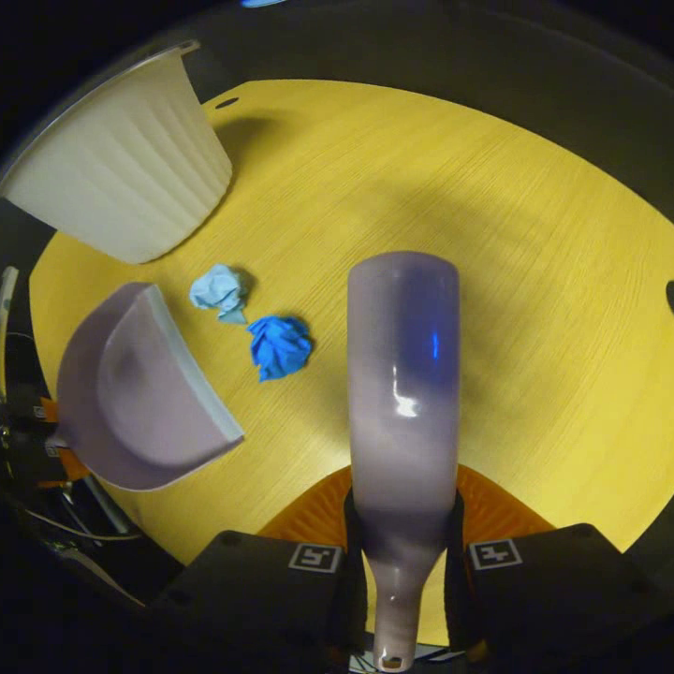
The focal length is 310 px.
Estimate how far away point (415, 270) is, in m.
0.088
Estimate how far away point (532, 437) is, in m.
0.192
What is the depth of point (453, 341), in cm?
9.3
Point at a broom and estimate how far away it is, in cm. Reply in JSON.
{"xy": [402, 374], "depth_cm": 8.9}
